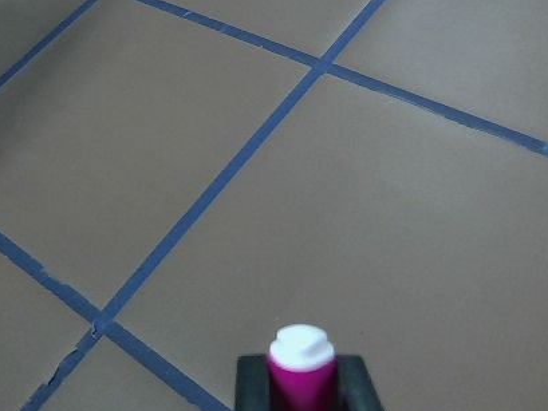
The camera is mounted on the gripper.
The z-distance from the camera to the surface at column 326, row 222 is 15.3 inches.
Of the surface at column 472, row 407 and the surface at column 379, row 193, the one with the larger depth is the surface at column 379, row 193.
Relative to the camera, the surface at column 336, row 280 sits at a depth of 14.5 inches.
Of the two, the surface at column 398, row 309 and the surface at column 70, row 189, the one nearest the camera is the surface at column 398, row 309.
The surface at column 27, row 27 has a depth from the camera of 22.0 inches.
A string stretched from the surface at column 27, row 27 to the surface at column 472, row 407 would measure 19.0 inches.
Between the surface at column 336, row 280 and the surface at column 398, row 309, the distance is 1.5 inches.
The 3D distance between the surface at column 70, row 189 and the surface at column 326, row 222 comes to 7.4 inches.
